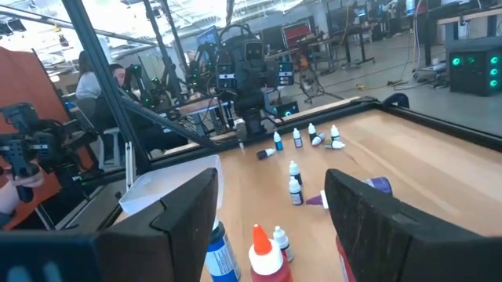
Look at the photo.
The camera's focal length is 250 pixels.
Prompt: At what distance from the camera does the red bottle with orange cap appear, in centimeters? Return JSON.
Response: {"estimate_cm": 20.5}

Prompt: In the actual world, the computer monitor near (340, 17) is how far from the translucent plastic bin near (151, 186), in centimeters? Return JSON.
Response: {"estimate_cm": 485.8}

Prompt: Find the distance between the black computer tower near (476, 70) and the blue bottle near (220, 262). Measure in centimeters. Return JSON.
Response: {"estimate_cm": 366.1}

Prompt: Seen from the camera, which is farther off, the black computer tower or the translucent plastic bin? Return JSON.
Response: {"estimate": "black computer tower"}

